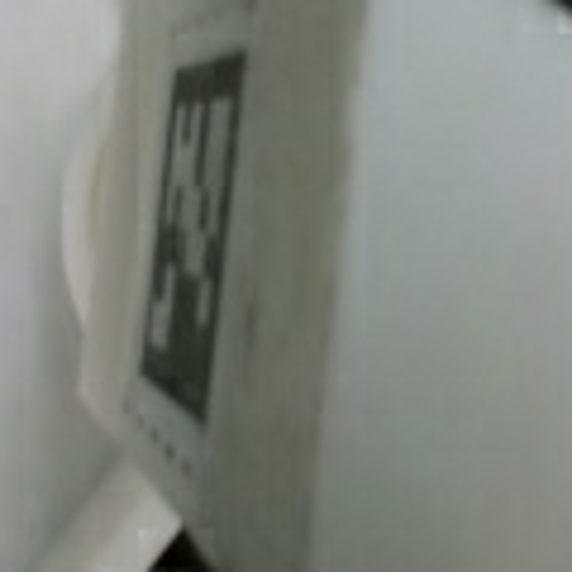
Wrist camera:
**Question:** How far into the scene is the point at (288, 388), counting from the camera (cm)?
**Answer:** It's roughly 6.0 centimetres from the lens.

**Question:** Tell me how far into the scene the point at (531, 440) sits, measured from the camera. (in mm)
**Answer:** The point at (531, 440) sits about 60 millimetres away.

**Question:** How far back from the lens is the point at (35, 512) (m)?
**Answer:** It's about 0.153 metres away.

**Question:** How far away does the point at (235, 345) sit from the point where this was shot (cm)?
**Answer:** I'd say 7.0 centimetres.

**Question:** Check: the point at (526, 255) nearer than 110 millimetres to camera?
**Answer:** Yes

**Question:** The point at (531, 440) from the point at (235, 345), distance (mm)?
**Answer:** Roughly 27 millimetres.

